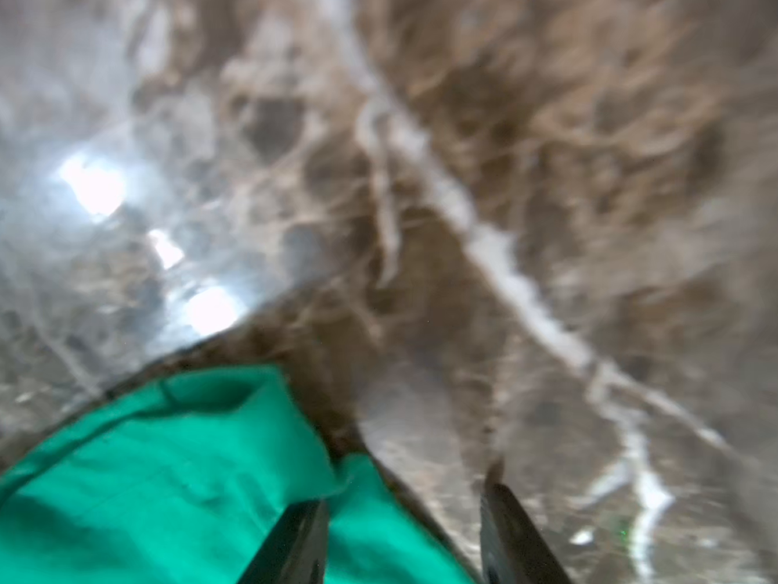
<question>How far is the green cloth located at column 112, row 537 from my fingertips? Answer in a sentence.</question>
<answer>Measured at the fingertips, my distance to the green cloth located at column 112, row 537 is 0.072 meters.</answer>
